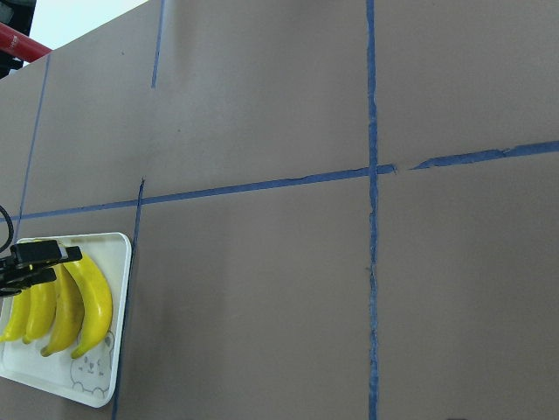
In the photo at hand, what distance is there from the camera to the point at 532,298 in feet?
1.143

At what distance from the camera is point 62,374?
2.237ft

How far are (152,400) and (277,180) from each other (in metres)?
0.352

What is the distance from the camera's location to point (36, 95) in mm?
963

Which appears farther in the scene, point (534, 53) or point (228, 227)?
point (228, 227)

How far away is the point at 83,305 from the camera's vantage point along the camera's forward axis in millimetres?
665

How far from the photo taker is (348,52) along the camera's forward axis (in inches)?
19.77

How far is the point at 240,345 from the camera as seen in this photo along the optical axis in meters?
0.502

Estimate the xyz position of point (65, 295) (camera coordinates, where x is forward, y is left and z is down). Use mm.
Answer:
(660, 353, 142)

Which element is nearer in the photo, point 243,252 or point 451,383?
point 451,383

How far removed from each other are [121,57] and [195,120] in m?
0.281

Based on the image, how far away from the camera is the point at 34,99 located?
963 mm

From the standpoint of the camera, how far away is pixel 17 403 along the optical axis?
73.9cm

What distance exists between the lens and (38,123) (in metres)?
0.925

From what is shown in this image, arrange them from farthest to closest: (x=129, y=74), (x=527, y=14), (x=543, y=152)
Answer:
1. (x=129, y=74)
2. (x=527, y=14)
3. (x=543, y=152)

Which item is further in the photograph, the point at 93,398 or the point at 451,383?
the point at 93,398

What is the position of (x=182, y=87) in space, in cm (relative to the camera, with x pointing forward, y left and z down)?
(66.6, 16.1, -20.0)

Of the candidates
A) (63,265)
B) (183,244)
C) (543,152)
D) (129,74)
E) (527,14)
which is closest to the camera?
(543,152)

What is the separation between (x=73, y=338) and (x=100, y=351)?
58 mm

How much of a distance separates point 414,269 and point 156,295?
0.379 meters

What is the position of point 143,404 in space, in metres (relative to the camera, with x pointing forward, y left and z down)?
(0.570, 0.193, 0.277)

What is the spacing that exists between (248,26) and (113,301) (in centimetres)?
47.7

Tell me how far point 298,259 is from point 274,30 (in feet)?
1.087
